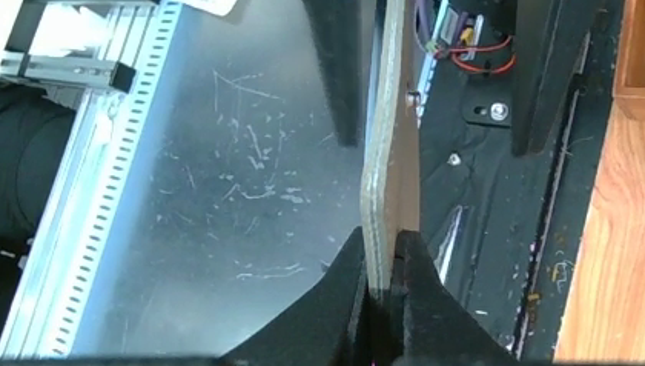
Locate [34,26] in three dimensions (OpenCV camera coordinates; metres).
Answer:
(-0.381, -0.210, 0.939)

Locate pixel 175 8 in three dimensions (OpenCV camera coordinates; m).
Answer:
(-0.162, -0.197, 0.769)

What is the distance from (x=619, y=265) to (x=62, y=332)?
576 millimetres

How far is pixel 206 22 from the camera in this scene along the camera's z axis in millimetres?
732

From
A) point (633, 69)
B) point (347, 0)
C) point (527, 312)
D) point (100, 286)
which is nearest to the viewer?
point (347, 0)

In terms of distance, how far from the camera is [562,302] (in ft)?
1.43

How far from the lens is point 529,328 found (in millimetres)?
448

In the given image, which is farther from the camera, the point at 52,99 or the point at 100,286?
the point at 52,99

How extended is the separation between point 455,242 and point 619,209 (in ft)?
0.40

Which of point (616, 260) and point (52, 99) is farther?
point (52, 99)

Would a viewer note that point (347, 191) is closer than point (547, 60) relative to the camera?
No

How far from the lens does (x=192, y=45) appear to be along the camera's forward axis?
73.7cm

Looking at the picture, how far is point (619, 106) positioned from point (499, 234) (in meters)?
0.13

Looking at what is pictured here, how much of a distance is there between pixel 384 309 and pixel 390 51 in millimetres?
55

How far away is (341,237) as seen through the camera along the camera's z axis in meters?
0.56

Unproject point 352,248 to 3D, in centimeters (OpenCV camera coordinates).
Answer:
(0.6, 1.3, 13.0)

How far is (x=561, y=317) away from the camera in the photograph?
0.43 meters

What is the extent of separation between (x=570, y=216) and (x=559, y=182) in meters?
0.03

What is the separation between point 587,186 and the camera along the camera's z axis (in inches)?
17.57

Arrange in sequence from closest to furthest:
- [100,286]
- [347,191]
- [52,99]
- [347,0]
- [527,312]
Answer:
[347,0]
[527,312]
[347,191]
[100,286]
[52,99]

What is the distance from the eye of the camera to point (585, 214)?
44.2 centimetres

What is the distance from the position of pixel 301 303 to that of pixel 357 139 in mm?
64

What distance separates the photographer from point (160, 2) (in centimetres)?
79.0
